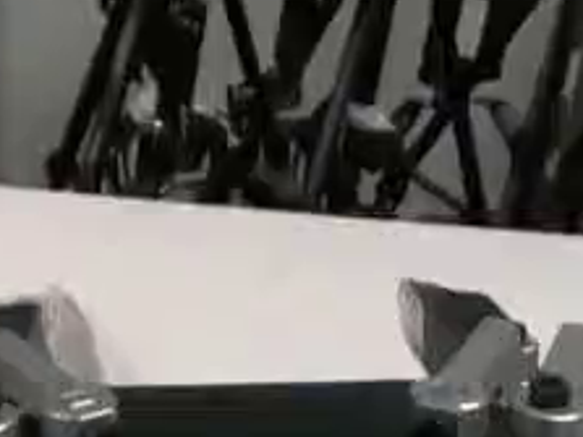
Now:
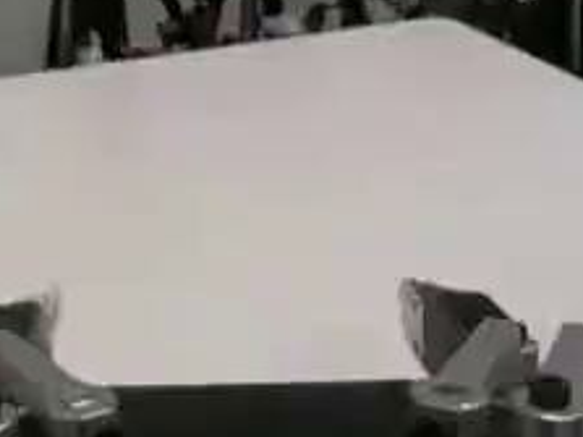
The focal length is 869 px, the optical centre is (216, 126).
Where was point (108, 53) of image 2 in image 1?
[164, 110]
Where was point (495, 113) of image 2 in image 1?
out of view
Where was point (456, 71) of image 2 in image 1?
out of view
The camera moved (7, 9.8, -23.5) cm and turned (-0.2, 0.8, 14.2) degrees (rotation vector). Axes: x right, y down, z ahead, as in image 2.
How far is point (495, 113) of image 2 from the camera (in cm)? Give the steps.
Same point in image 1: out of view, so can't triangulate
Estimated depth ≈ 54.2 cm
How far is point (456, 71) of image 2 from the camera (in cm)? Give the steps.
Same point in image 1: out of view, so can't triangulate
Estimated depth ≈ 62.3 cm
